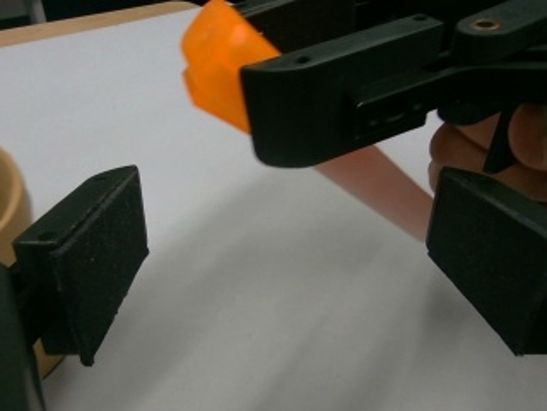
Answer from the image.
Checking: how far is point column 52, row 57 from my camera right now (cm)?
It's roughly 34.4 cm from the lens.
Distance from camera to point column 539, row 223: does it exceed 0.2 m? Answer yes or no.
no
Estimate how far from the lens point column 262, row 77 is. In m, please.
Roughly 0.068 m from the viewpoint.
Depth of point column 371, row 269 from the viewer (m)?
Approximately 0.209 m.
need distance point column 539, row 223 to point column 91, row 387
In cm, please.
I'd say 15.7 cm.
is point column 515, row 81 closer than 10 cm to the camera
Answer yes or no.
yes
